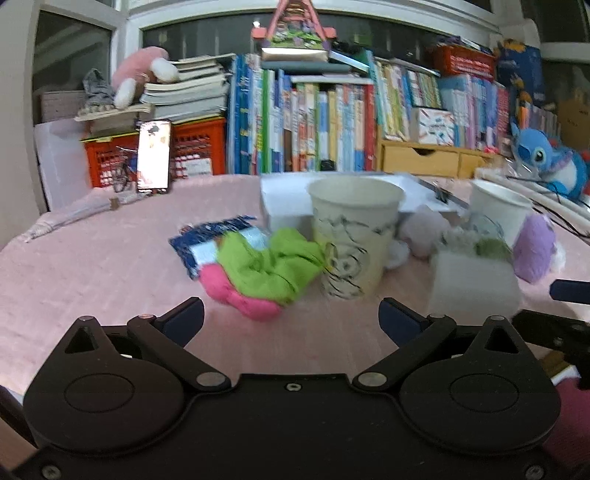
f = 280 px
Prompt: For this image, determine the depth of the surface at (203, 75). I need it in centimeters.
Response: Depth: 52 cm.

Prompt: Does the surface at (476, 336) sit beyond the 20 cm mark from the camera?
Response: nope

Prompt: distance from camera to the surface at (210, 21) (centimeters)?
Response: The camera is 67 cm from the surface at (210, 21).

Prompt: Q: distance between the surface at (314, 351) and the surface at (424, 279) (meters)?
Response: Around 0.13 m, point to point.

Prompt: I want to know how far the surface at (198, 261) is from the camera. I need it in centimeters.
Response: 23 cm or so.

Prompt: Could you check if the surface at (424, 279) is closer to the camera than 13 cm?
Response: nope

